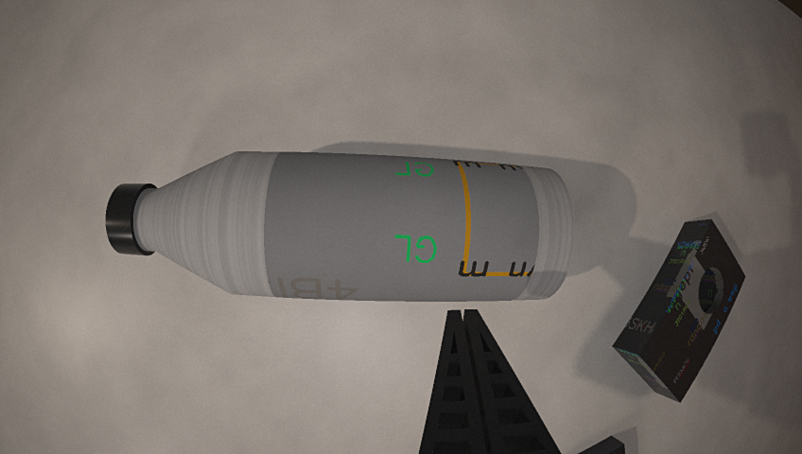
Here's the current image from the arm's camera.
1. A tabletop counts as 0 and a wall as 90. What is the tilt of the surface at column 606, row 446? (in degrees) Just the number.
90
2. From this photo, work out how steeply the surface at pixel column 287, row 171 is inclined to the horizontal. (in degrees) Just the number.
35
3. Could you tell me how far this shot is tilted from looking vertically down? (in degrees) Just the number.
8
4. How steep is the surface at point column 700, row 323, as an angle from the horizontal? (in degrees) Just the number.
0
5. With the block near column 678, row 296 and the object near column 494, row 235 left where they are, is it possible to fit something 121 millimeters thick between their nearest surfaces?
no
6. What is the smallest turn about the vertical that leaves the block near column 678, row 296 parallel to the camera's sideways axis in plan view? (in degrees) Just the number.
48
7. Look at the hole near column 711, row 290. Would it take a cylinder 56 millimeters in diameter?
no
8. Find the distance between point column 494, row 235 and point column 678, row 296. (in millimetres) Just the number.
132
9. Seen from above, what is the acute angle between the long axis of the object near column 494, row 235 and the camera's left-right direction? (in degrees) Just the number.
2
